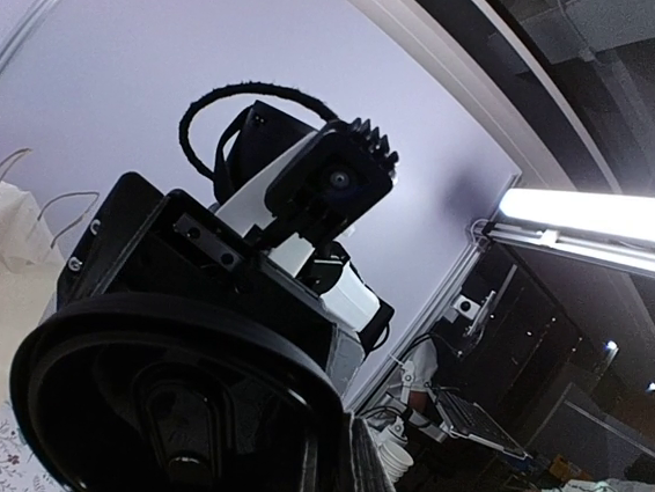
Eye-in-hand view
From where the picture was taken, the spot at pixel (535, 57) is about 1.87m away.
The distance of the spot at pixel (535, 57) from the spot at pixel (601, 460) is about 3.03m.
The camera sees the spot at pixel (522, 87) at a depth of 2.27m.
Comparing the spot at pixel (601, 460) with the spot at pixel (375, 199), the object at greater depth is the spot at pixel (601, 460).
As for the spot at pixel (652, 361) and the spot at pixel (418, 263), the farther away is the spot at pixel (652, 361).
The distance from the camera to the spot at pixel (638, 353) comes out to 3.24m.
